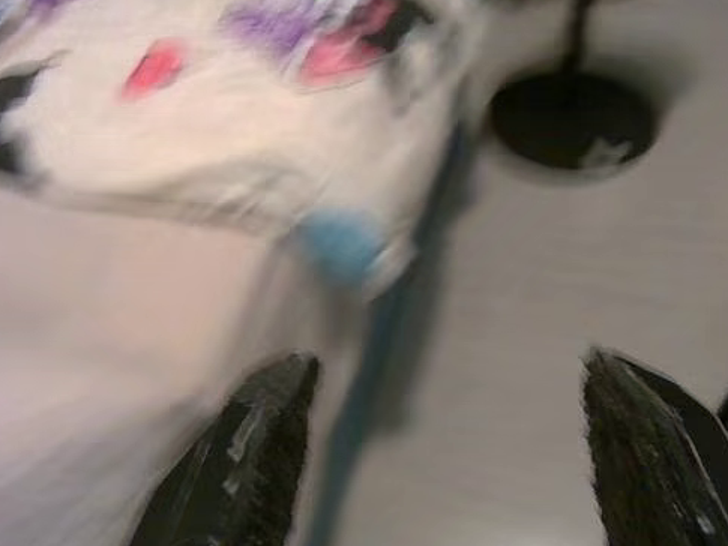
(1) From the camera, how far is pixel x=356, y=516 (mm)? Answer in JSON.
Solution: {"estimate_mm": 829}
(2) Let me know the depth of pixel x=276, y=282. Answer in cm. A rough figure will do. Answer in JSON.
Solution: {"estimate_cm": 58}
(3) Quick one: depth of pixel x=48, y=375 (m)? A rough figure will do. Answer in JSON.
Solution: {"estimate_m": 0.40}
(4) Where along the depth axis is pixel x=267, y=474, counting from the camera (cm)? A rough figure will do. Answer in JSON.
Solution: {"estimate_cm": 8}
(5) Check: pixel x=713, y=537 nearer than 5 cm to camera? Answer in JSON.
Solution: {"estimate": false}
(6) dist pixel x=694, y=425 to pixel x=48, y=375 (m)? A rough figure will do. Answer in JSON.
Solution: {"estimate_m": 0.41}
